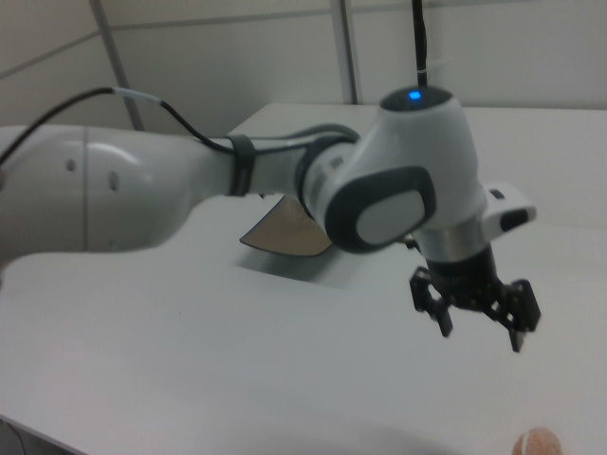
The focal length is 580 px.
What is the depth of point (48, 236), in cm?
46.0
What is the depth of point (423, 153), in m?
0.54
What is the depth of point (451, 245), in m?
0.60
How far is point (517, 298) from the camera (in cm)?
63.8
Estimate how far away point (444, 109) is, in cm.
53.2
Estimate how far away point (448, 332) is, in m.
0.76
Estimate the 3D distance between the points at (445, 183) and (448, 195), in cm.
1.7
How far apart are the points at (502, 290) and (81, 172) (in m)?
0.46
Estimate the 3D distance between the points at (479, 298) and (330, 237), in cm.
22.0
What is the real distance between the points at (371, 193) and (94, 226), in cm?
24.3
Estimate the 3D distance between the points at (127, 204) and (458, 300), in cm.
41.6
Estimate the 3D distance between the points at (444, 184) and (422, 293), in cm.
20.9
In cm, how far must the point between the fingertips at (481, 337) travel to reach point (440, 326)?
5.2
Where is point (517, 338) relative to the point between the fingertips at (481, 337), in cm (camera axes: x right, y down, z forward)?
2.9, -0.8, -4.6
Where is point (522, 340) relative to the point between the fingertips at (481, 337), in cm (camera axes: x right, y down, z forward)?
3.4, -0.6, -4.9
